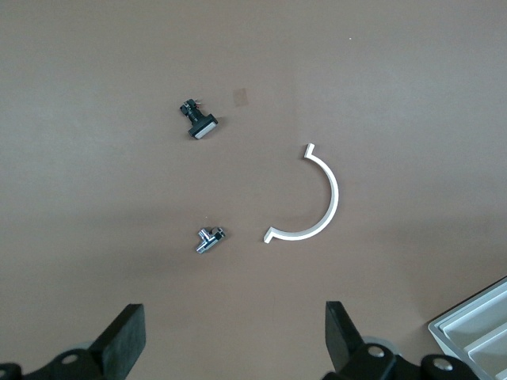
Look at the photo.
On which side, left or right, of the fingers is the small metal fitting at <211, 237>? left
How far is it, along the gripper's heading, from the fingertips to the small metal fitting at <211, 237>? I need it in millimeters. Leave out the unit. 386
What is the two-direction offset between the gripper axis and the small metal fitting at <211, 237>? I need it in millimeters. left by 70, down by 52
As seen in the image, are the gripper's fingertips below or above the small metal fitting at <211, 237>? below
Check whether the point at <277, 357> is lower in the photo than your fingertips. yes
